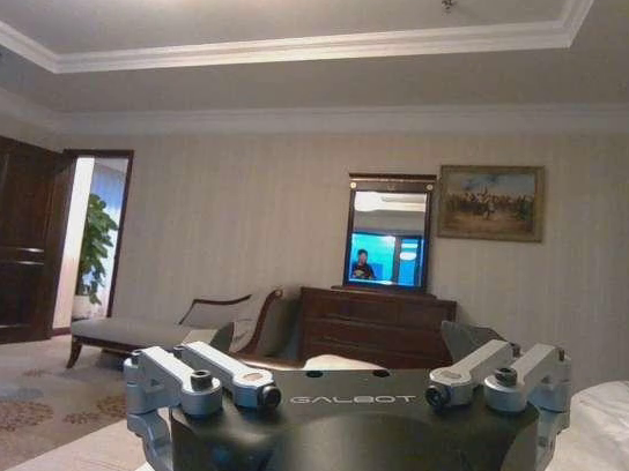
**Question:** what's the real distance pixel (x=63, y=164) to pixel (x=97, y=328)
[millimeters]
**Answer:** Pixel (x=97, y=328) lies at a distance from pixel (x=63, y=164) of about 2062 mm.

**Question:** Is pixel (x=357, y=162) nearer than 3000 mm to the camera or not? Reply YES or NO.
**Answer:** NO

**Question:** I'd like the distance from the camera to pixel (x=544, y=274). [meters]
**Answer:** Pixel (x=544, y=274) lies at roughly 3.461 m from the camera.

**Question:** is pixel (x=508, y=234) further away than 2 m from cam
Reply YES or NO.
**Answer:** YES

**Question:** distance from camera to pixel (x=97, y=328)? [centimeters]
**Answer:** The estimated depth of pixel (x=97, y=328) from the camera is 369.0 cm.

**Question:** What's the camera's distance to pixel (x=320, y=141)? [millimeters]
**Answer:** Pixel (x=320, y=141) has a depth from the camera of 4072 mm.

